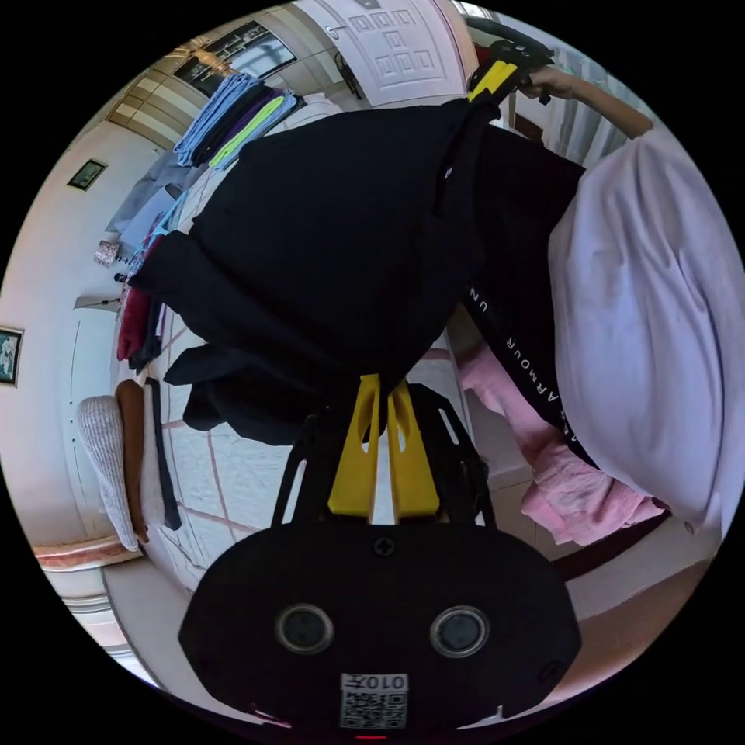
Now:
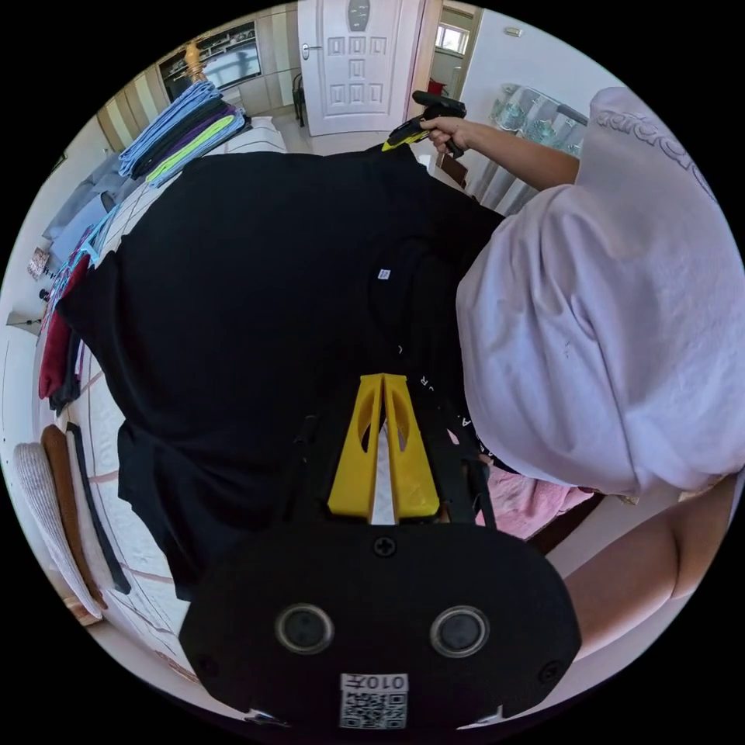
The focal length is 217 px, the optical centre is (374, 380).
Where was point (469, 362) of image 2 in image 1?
[563, 323]
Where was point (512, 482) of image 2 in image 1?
[589, 477]
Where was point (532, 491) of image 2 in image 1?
[606, 493]
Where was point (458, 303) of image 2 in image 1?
[550, 255]
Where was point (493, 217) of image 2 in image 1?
[578, 171]
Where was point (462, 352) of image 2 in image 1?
[555, 312]
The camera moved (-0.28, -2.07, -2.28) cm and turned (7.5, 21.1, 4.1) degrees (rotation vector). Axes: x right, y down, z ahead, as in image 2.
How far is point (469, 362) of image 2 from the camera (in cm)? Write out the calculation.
Same point in image 1: (563, 323)
Lens distortion: too large to triangulate
Depth by eye ≈ 26.0 cm
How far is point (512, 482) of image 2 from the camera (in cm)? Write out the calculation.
Same point in image 1: (589, 477)
Lens distortion: too large to triangulate
Depth by eye ≈ 35.9 cm
